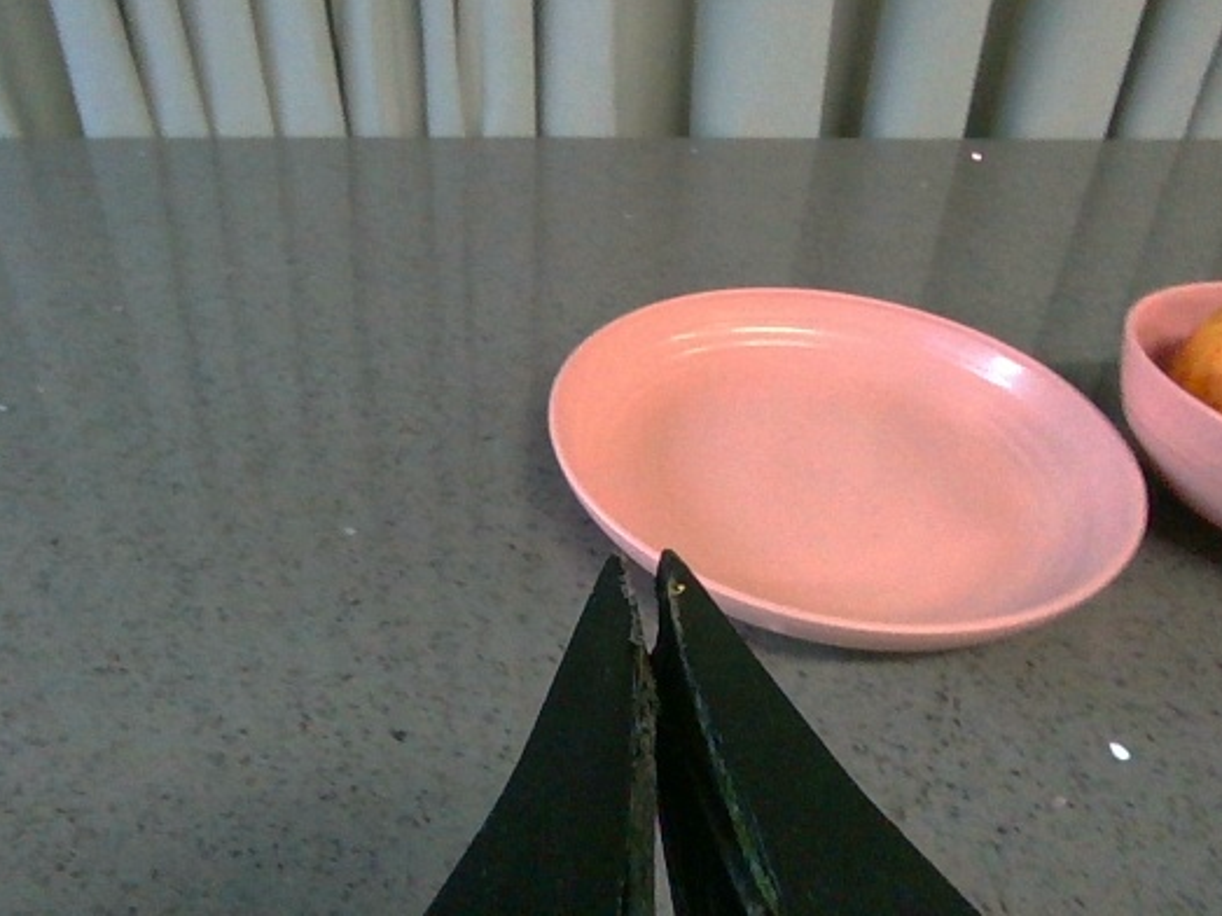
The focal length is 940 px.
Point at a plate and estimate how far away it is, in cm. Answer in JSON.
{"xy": [863, 470], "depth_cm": 33.6}
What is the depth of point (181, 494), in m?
0.330
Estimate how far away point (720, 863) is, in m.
0.068
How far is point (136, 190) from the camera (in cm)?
60.5
